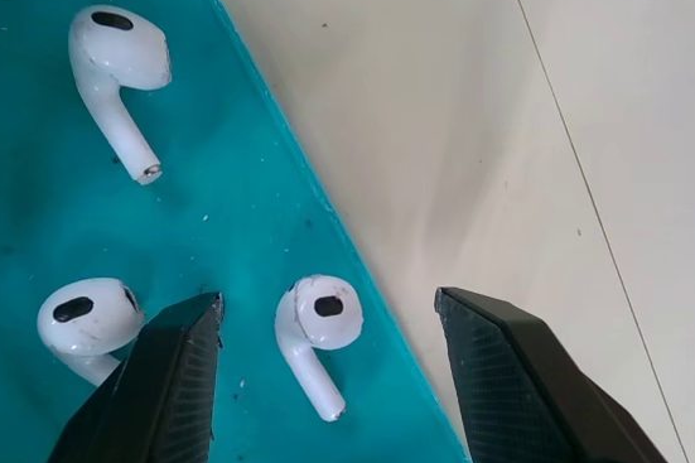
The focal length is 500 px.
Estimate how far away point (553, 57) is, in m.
0.146
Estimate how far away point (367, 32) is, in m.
0.132
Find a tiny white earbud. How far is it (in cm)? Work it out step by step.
Pixel: (90, 317)
Endpoints: (59, 359), (122, 283)
Size in the image = √((122 - 59)² + (359 - 283)²) = 99 px
Real size ≈ 2.0 cm
Distance from the camera = focal length × real size / size in the image = 500 × 2.0 / 99 = 10.1 cm
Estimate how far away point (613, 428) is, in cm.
6.1
